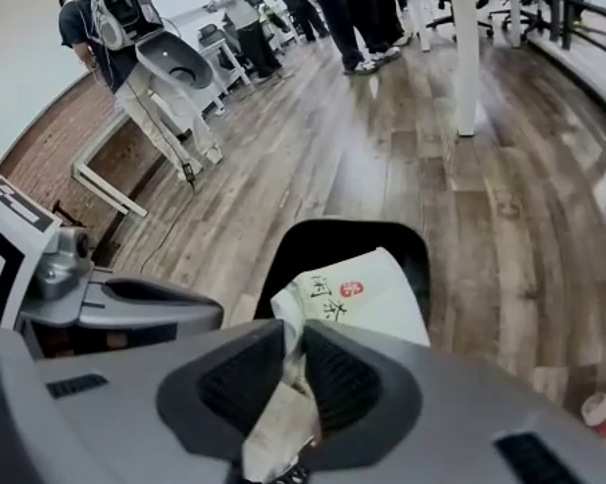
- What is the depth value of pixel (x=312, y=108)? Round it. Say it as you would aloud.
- One hundred nine centimetres
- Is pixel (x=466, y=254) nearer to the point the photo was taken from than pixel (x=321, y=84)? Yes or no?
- Yes
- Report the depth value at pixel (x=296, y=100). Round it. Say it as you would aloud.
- One hundred twenty-seven centimetres
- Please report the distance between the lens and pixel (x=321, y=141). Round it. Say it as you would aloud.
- Eighty-eight centimetres
